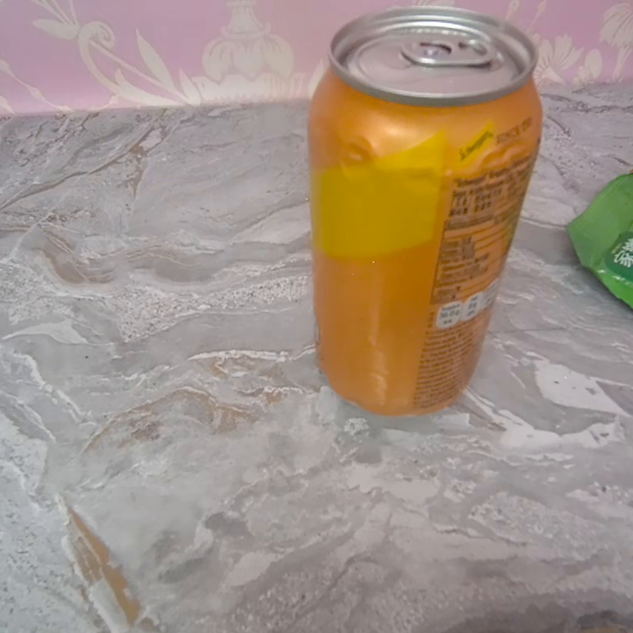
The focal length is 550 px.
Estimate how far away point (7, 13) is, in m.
0.361
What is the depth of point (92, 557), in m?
0.185
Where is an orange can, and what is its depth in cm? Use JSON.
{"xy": [428, 100], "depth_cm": 12.9}
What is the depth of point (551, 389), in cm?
22.3
